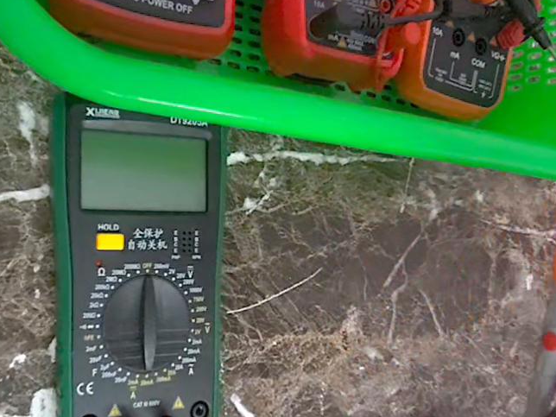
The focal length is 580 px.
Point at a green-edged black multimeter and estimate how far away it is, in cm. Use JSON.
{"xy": [139, 167], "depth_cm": 28.1}
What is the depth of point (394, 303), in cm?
37.7
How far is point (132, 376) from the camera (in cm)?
27.8
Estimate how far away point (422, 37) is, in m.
0.331
